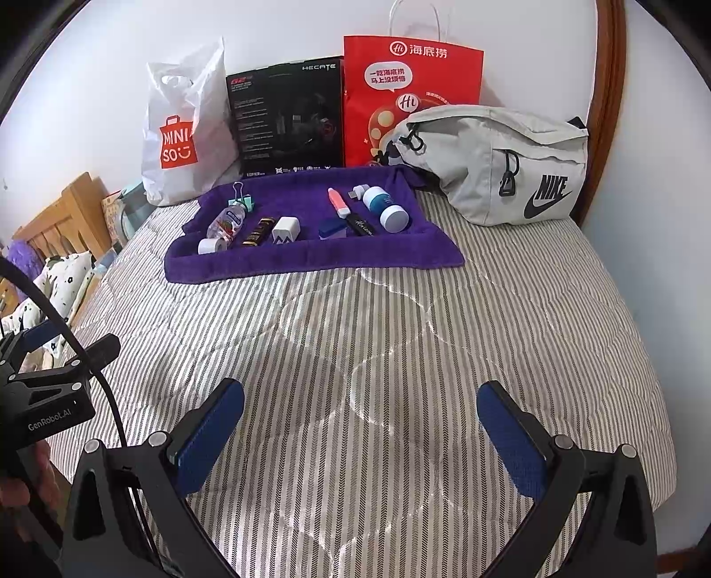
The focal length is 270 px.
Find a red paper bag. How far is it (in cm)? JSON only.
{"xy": [413, 89], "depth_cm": 32.5}
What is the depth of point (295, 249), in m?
0.29
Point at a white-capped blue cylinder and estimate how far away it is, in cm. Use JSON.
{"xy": [385, 207], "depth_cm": 33.6}
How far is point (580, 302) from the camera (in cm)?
27.6
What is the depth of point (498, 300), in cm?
28.0
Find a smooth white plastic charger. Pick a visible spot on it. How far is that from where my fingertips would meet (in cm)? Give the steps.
Where the fingertips would meet: pixel (363, 378), depth ≈ 12.9 cm
Smooth white plastic charger: pixel (285, 230), depth ≈ 32.1 cm
Ahead = object depth − fingertip depth = 32.1 − 12.9 = 19.2 cm
Right of the fingertips ≈ -9.4 cm
Down from the fingertips ≈ -12.5 cm
Distance = √(ahead² + right² + down²) = √(19.2² + (-9.4)² + (-12.5)²) = 24.8 cm
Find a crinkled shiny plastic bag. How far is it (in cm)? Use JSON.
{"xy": [186, 133], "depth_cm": 33.3}
